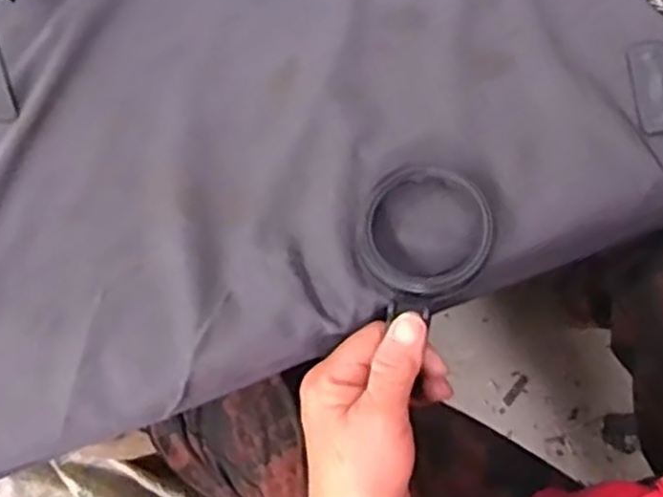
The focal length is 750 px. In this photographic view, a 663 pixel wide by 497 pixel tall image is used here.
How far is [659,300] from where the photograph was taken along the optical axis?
1.490 ft

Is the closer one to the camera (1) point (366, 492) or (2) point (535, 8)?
(1) point (366, 492)

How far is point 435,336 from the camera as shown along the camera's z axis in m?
0.847

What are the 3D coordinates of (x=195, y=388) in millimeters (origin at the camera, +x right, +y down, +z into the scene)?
(-67, 71, 392)

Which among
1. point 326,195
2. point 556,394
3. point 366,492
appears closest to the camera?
point 366,492

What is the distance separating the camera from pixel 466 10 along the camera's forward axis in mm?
423

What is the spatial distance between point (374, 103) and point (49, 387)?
8.75 inches

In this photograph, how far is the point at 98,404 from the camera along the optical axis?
1.281 ft

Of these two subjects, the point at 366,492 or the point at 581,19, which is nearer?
the point at 366,492

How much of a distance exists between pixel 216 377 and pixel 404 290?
10.7 cm

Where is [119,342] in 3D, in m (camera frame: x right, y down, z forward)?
(-0.105, 0.048, 0.395)

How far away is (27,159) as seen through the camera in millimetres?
436

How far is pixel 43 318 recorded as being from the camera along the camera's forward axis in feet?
1.316

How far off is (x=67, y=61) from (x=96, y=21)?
1.14 inches

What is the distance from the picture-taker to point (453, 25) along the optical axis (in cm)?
42.1

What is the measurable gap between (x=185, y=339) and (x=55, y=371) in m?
0.065

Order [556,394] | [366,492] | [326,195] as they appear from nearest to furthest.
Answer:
[366,492], [326,195], [556,394]

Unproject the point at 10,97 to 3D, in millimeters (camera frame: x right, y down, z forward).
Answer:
(-172, -83, 435)

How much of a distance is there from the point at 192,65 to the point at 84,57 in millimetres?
63

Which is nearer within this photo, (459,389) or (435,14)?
(435,14)

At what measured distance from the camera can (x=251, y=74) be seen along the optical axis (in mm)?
428

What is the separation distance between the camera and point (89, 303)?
40.2 centimetres

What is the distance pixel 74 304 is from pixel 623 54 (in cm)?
32.6
